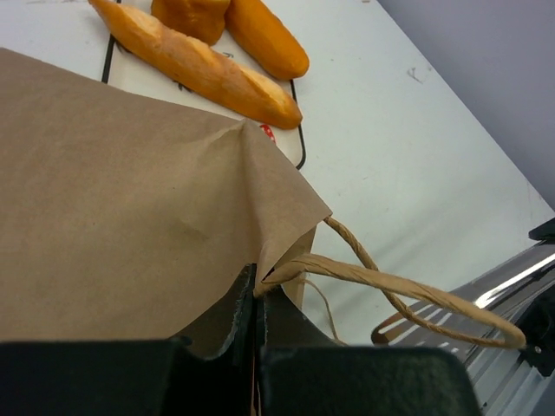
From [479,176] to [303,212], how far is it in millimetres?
609

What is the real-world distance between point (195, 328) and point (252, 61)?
54.2 centimetres

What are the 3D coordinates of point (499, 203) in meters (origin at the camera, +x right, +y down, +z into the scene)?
(0.401, -0.014, 0.621)

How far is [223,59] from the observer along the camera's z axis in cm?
45.5

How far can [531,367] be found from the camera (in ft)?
1.512

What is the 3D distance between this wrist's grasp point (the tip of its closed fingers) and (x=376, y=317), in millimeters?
314

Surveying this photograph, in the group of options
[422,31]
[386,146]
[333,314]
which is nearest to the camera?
[333,314]

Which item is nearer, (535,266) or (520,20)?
(535,266)

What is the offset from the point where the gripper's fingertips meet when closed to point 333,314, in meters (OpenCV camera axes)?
(0.068, 0.098, 0.249)

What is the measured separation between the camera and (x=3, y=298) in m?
0.251

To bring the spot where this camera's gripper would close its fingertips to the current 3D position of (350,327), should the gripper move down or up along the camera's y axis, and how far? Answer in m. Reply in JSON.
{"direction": "down", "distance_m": 0.113}

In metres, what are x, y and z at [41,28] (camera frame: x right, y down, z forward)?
(-0.311, -0.235, 0.430)

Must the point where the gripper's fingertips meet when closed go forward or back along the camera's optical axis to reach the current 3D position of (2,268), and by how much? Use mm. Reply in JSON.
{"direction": "forward", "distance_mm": 110}

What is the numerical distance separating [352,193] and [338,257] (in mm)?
109

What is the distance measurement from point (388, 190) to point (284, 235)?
42.4 cm

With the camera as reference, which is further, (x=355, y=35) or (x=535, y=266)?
(x=355, y=35)

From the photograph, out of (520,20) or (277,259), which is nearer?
(277,259)

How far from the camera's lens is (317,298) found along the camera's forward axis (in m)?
0.400

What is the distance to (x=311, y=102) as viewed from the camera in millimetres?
558

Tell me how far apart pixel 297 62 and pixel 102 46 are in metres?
0.271

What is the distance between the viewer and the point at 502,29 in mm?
681

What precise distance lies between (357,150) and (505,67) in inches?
16.76

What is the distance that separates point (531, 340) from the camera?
48.1 centimetres

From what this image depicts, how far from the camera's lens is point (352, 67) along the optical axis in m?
0.651

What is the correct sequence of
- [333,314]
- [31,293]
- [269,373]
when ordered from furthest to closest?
1. [333,314]
2. [31,293]
3. [269,373]

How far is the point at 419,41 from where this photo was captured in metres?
0.818

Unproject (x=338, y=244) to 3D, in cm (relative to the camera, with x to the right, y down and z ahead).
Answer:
(7.3, 4.5, 44.6)
